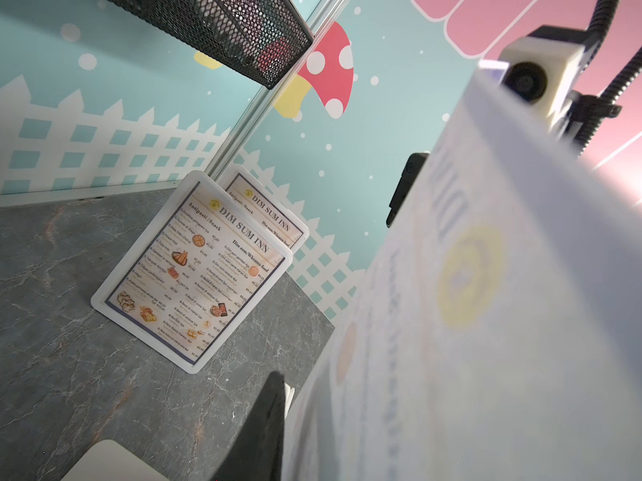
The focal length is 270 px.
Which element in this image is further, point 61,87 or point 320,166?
point 320,166

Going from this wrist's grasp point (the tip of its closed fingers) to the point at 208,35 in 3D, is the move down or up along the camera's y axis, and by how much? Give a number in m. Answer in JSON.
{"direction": "up", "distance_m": 0.220}

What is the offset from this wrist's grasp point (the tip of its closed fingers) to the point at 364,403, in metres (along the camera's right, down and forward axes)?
(0.015, -0.010, -0.027)

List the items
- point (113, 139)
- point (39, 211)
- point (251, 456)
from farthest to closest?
1. point (113, 139)
2. point (39, 211)
3. point (251, 456)

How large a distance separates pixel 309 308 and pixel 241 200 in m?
0.39

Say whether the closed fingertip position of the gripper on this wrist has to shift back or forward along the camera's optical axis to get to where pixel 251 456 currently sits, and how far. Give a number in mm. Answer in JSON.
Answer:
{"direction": "back", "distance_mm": 36}

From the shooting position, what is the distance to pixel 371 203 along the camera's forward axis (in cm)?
69.6

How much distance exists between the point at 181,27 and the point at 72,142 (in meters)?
0.33

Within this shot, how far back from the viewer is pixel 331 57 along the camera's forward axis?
640 millimetres

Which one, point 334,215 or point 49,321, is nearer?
point 49,321

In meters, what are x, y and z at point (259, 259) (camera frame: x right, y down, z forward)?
(-0.084, 0.024, 0.361)

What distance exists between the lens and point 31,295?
0.30 meters

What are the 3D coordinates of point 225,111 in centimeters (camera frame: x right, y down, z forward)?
(-22.9, -29.0, 63.0)

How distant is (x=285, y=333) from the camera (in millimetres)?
593

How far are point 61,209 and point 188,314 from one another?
25.4 cm

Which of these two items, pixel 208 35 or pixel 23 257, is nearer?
pixel 208 35

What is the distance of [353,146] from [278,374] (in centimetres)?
64.9

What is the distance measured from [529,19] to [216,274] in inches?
29.11

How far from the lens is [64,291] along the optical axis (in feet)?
1.09

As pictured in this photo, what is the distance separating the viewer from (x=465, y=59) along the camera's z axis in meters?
0.58

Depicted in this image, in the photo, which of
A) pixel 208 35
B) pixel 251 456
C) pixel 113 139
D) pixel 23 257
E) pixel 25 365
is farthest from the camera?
pixel 113 139

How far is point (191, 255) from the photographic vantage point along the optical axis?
0.35 metres

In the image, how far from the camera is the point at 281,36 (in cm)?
29.6

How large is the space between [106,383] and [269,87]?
0.40m

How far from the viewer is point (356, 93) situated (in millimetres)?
645

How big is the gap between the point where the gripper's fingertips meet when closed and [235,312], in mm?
303

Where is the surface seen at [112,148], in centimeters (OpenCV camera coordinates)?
(-36.8, -15.2, 45.7)
